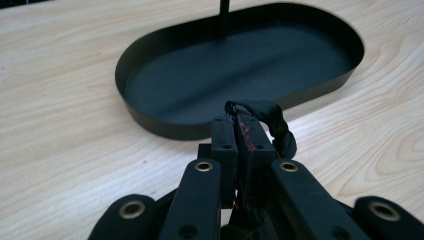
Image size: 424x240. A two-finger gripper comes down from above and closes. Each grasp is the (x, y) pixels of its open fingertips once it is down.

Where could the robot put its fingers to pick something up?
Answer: [[146, 150], [165, 112]]

